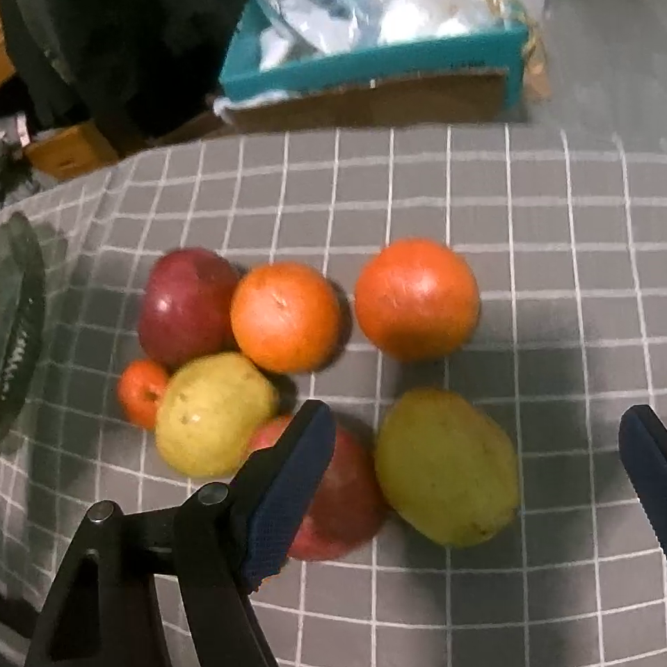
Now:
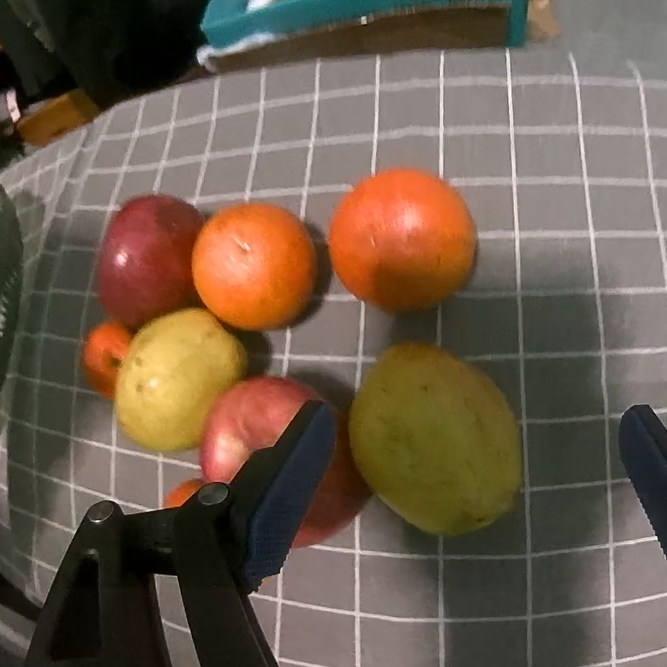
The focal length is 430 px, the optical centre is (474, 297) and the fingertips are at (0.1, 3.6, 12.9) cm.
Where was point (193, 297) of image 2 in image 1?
[230, 343]
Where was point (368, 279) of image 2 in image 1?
[388, 334]
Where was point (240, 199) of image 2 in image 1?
[265, 254]
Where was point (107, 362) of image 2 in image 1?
[143, 396]
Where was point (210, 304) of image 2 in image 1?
[247, 350]
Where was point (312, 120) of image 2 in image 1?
[332, 186]
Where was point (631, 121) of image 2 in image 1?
[615, 191]
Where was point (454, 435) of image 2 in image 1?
[465, 461]
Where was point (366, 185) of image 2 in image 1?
[387, 253]
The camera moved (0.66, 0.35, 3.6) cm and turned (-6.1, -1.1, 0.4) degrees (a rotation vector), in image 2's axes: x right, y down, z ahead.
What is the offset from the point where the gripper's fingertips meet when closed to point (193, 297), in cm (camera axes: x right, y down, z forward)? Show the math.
Match in image 1: (230, 343)
Lens distortion: too large to triangulate
Depth by eye ≈ 18.3 cm
Right of the camera ≈ -14.2 cm
Down from the camera ≈ 0.0 cm
Offset = (right, down, depth) - fingertips = (-14.2, 0.0, 18.3) - (0.1, 3.6, 12.9) = (-14.3, -3.6, 5.4) cm
Between the fingers? no
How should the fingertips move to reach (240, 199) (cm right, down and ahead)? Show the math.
Match in image 1: (265, 254)
Lens distortion: too large to triangulate
Depth by eye ≈ 23.0 cm
Right of the camera ≈ -14.3 cm
Down from the camera ≈ -6.0 cm
Offset = (right, down, depth) - fingertips = (-14.3, -6.0, 23.0) - (0.1, 3.6, 12.9) = (-14.4, -9.6, 10.1) cm
Between the fingers? no
